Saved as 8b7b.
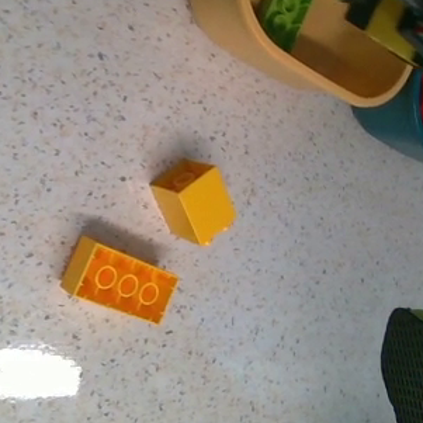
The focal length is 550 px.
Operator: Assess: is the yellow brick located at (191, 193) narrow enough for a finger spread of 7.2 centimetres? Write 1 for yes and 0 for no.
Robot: 1
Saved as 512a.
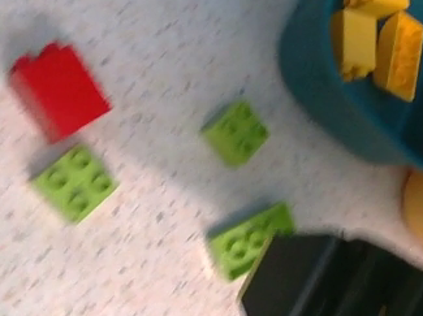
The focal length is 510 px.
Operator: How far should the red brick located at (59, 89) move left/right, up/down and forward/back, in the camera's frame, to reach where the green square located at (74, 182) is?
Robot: right by 0.2 centimetres, down by 4.6 centimetres and forward by 1.5 centimetres
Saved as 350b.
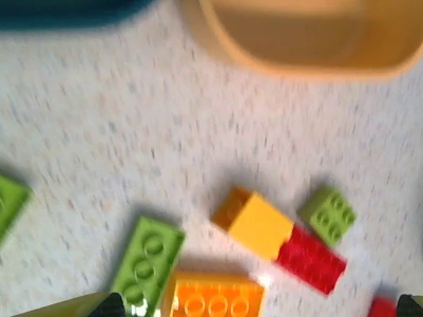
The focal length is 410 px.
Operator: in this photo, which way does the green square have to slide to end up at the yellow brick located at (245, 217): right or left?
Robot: left
